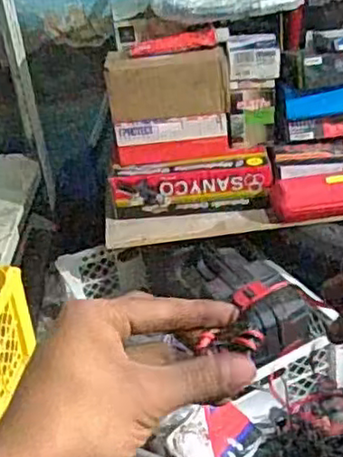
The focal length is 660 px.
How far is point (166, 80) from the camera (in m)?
1.006
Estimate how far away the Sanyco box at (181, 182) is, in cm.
108.9
